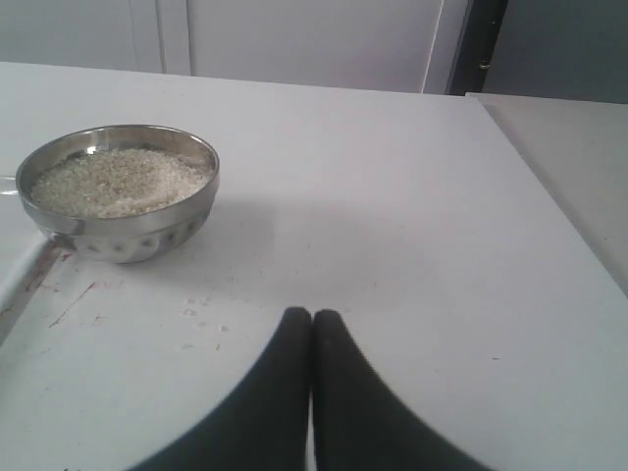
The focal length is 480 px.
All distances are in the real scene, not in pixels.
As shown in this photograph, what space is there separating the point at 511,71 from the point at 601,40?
169 millimetres

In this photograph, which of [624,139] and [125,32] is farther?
[125,32]

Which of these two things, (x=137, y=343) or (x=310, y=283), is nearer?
(x=137, y=343)

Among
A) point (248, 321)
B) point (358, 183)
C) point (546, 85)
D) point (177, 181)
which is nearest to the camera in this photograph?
point (248, 321)

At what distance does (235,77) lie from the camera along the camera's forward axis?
3.739 feet

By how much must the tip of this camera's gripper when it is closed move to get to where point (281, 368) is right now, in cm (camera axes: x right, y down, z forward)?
(-0.5, -0.6, -3.8)

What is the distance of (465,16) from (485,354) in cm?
92.9

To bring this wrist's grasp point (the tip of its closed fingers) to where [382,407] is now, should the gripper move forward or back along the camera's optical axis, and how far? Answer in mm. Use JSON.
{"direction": "back", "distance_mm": 49}

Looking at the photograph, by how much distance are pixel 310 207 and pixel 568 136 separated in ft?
1.368

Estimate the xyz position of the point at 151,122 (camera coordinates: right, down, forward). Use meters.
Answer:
(-0.207, -0.117, 0.623)

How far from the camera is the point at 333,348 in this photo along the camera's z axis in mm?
92

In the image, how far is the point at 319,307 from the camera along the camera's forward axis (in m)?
0.104

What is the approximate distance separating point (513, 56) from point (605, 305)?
0.775m

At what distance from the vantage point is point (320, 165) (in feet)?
1.814

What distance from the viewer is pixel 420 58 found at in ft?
3.709

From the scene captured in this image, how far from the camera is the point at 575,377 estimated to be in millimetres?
329

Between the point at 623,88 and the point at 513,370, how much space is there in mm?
864

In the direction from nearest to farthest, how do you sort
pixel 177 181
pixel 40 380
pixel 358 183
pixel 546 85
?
pixel 40 380 < pixel 177 181 < pixel 358 183 < pixel 546 85

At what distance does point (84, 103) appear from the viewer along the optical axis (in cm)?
66.1

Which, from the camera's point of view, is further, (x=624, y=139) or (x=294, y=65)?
(x=294, y=65)

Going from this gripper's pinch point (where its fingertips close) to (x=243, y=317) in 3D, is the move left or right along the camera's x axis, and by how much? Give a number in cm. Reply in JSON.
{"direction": "left", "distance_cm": 5.0}

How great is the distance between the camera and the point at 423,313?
36.8cm

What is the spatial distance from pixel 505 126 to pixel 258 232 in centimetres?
43.5

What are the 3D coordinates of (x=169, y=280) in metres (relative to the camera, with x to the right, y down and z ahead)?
(-0.113, 0.052, 0.381)

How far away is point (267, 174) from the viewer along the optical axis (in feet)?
1.737

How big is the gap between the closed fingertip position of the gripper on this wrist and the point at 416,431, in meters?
0.056

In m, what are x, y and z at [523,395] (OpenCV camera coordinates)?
(0.135, 0.117, 0.314)
